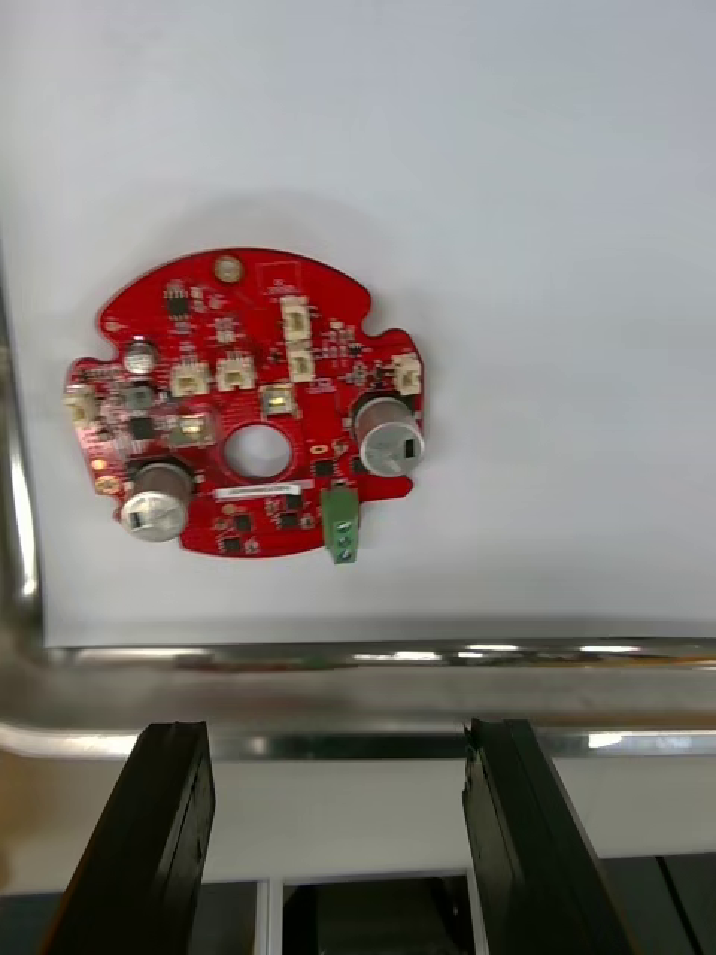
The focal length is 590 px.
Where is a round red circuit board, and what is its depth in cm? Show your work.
Location: (248, 403)
Edge pixels: (64, 393), (423, 413)
Size in pixels = √((423 - 64)² + (413 - 393)²) = 360 px
Real size ≈ 9.2 cm
Depth = focal length × real size / size in pixels = 590 × 9.2 / 360 = 15.1 cm
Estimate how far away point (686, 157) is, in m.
0.149
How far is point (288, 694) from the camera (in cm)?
18.3
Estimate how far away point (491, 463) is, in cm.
17.7
